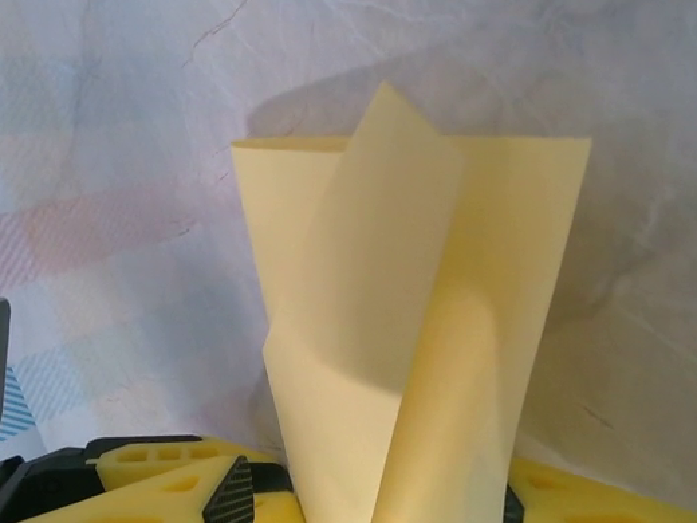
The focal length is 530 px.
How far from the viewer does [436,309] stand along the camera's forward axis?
0.303ft

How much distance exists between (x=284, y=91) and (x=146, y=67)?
65 mm

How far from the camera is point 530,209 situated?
8.1 cm

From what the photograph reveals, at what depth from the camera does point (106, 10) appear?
0.549ft

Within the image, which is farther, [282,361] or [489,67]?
[282,361]

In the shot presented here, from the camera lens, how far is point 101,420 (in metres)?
0.354

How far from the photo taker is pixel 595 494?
0.231 ft

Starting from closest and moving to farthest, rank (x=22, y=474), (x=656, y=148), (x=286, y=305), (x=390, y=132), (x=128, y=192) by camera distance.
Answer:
(x=656, y=148), (x=390, y=132), (x=286, y=305), (x=22, y=474), (x=128, y=192)

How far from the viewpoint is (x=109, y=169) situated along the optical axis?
206mm

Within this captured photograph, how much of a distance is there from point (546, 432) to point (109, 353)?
0.256 meters

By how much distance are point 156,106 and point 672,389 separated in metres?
0.154

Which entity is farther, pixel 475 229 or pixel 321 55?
pixel 321 55

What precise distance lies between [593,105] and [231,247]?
111 millimetres

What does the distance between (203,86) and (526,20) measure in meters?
0.092

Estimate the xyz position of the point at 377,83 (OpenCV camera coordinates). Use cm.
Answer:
(0.6, -3.4, 10.1)

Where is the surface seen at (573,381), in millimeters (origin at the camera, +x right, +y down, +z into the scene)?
(39, 21, 91)

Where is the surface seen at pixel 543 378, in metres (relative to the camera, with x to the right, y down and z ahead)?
(0.036, 0.021, 0.095)

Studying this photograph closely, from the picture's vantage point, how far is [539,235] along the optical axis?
80mm

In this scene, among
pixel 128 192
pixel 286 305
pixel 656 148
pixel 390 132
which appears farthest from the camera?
pixel 128 192

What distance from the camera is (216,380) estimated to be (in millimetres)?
198

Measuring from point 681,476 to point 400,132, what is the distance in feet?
0.243

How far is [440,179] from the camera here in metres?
0.091

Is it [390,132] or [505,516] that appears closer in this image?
[505,516]
